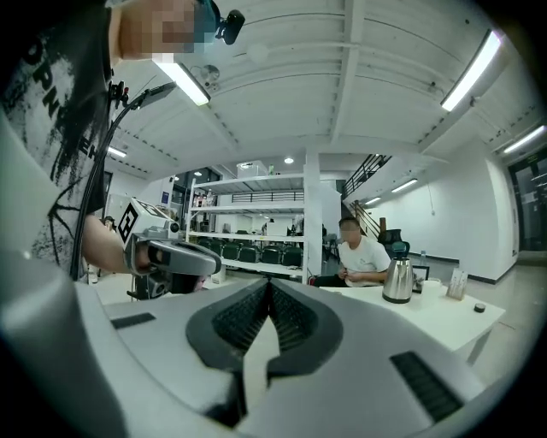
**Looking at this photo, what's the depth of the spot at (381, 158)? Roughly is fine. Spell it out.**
three hundred thirty centimetres

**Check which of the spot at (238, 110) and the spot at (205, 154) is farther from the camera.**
the spot at (205, 154)

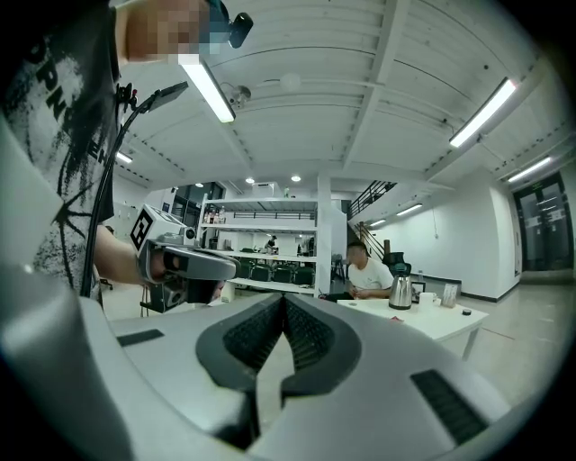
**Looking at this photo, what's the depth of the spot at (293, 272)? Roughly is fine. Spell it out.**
two hundred one centimetres

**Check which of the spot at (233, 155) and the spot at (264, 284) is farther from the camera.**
the spot at (233, 155)

